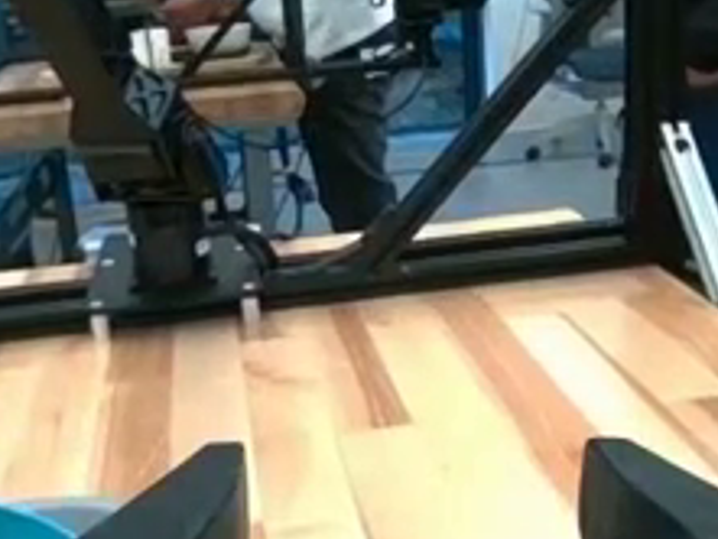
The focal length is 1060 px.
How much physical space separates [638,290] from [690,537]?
29.18 inches

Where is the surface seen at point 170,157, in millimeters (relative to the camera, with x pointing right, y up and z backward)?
(-127, 75, -707)

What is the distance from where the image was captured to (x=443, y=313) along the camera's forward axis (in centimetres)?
78.1

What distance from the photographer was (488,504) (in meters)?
0.501

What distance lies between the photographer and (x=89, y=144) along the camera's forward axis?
2.257 feet

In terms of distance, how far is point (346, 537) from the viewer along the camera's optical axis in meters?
0.477

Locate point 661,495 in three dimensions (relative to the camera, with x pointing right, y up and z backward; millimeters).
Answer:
(26, -19, -89)

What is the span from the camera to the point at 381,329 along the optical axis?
2.454ft

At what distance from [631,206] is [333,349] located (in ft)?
0.947

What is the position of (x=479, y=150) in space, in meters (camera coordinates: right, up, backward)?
(0.093, 0.091, -0.825)

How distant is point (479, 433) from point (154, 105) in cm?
30.3

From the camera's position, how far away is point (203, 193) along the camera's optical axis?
0.738 meters

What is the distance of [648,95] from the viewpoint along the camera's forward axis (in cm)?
81.0

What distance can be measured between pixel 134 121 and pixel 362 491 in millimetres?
293

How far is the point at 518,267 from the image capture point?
0.841 m

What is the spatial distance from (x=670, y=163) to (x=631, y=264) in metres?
0.089

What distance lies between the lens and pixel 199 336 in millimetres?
757
